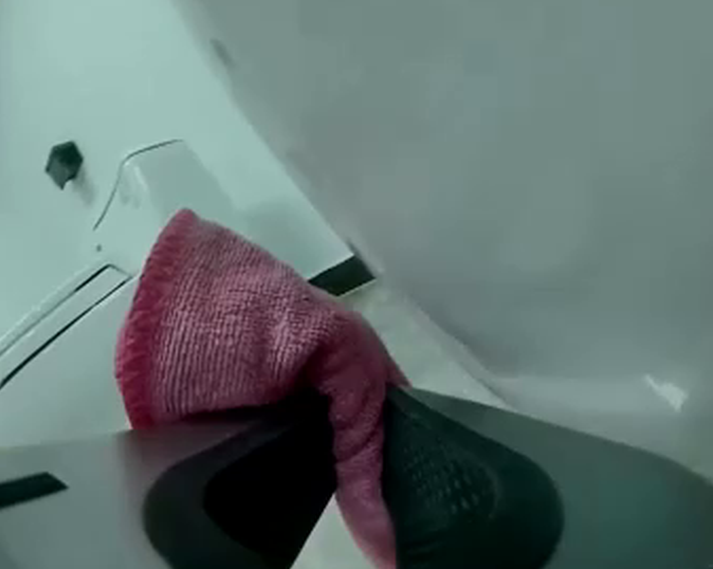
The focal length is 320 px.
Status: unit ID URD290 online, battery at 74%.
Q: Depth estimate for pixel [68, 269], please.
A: 146.1 cm
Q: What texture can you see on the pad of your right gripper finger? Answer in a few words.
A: Small raised dots
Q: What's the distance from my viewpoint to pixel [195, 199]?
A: 62.5 cm
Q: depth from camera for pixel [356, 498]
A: 10.5 cm
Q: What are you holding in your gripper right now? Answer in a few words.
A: A pink cloth
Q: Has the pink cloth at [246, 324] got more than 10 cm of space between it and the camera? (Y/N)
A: N
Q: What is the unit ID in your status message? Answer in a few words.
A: URD290
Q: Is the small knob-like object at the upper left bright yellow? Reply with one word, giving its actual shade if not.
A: Dark
